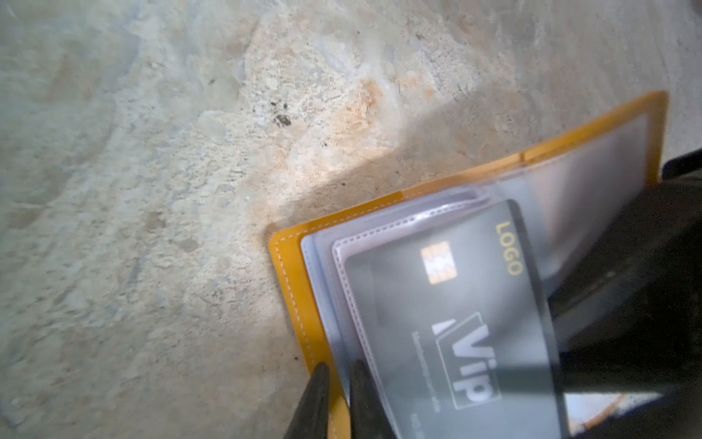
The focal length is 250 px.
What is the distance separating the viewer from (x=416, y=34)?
131 mm

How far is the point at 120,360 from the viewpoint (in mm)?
81

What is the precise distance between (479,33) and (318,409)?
0.20 m

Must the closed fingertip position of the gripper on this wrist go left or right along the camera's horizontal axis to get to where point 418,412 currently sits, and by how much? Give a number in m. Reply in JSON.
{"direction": "right", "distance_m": 0.029}

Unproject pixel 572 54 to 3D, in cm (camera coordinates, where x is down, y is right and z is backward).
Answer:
(-11.8, 16.5, -17.2)

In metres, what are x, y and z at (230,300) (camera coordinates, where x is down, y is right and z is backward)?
(0.023, -0.040, -0.092)

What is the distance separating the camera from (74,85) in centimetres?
8.4

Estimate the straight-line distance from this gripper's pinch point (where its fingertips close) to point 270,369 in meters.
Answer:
0.03

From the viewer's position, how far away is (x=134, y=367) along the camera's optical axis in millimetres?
82

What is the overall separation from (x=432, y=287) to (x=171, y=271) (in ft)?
0.29

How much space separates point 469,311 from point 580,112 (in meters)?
0.19

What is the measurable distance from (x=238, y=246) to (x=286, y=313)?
0.03 meters

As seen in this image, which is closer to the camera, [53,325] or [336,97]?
[53,325]

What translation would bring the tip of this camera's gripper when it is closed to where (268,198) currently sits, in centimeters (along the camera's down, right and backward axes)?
(-6.4, -2.7, -0.6)

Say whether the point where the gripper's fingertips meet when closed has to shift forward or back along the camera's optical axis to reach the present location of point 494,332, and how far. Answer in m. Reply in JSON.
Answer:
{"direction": "back", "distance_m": 0.017}

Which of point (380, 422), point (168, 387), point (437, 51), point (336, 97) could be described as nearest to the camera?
point (380, 422)

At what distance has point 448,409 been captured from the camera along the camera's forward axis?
0.272 feet

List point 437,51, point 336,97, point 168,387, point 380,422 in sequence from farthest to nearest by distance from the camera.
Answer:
point 437,51
point 336,97
point 168,387
point 380,422

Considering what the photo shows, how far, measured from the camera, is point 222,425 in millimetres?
88

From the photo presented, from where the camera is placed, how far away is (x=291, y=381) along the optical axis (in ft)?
0.32

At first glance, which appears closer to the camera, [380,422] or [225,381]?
[380,422]

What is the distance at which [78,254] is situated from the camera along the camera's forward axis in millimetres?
80

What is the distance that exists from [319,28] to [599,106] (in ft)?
0.68

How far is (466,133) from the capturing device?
13.5 cm

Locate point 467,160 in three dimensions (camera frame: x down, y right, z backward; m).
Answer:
(-0.037, 0.071, -0.134)

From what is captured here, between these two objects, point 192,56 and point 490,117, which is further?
point 490,117

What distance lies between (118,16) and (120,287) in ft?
0.30
